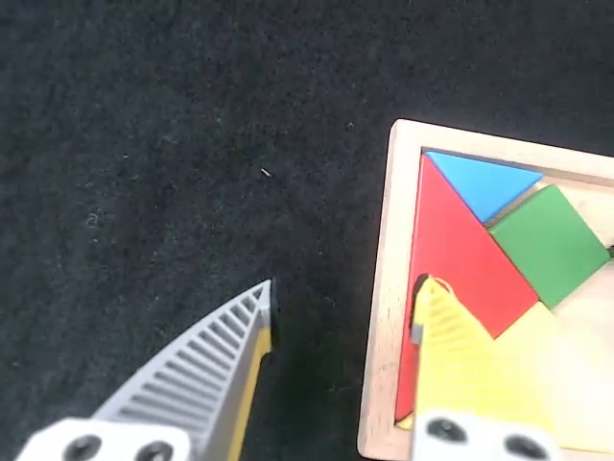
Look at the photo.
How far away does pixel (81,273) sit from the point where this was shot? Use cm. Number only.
15.3
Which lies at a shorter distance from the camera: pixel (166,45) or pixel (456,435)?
pixel (456,435)
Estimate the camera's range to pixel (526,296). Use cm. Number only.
15.9
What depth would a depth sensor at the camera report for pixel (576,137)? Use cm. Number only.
18.3
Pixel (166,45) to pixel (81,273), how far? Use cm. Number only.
9.4
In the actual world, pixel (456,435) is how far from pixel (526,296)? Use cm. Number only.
10.3
